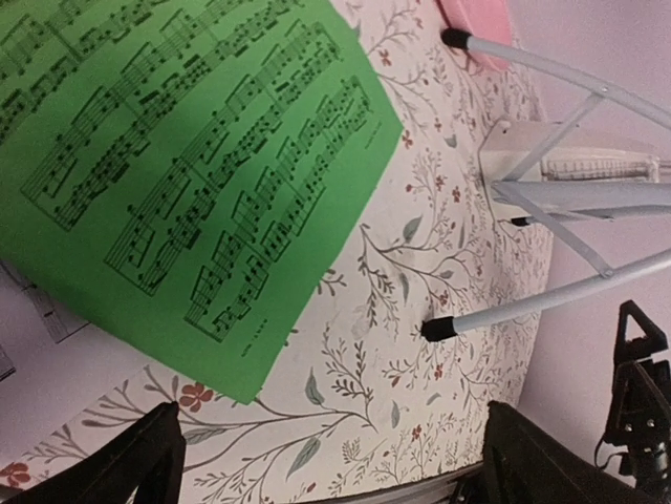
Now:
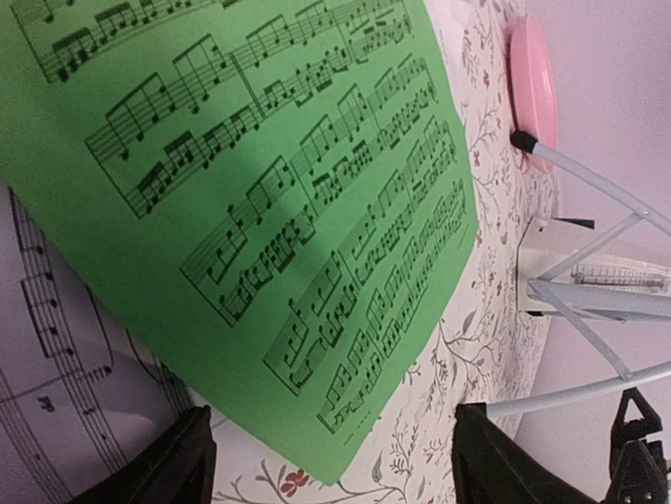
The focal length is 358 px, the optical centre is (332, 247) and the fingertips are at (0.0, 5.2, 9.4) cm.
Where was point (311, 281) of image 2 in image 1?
[153, 188]
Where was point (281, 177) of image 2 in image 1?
[104, 103]
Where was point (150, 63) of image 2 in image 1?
out of view
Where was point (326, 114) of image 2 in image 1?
[147, 42]
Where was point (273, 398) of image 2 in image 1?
[122, 297]
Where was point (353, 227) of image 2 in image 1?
[198, 134]
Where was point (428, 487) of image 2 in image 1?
[406, 414]
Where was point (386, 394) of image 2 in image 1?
[290, 303]
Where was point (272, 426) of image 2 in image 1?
[133, 328]
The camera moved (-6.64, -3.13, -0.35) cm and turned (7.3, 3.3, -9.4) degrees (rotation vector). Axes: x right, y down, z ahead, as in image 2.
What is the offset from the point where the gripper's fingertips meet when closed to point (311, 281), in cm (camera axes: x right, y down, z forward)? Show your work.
Same point in image 1: (153, 188)
Lens distortion: too large to triangulate
Estimated depth ≈ 12.8 cm
Right of the camera = (x − centre x) × depth ÷ focal length = (311 − 332) × 12.8 ÷ 358 = -0.8 cm
Down from the camera = (y − centre y) × depth ÷ focal length = (281 − 247) × 12.8 ÷ 358 = 1.2 cm
From the fingertips = (right, down, depth) − fingertips = (-0.8, 1.2, 12.8) − (0.0, 5.2, 9.4) = (-0.8, -4.0, 3.4) cm
If I closed now, would that point be between the fingertips? no
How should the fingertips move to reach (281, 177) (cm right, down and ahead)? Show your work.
Same point in image 1: (104, 103)
Lens distortion: too large to triangulate
Estimated depth ≈ 11.3 cm
Right of the camera = (x − centre x) × depth ÷ focal length = (281 − 332) × 11.3 ÷ 358 = -1.6 cm
Down from the camera = (y − centre y) × depth ÷ focal length = (177 − 247) × 11.3 ÷ 358 = -2.2 cm
From the fingertips = (right, down, depth) − fingertips = (-1.6, -2.2, 11.3) − (0.0, 5.2, 9.4) = (-1.6, -7.4, 1.9) cm
If I closed now, would that point be between the fingertips? no
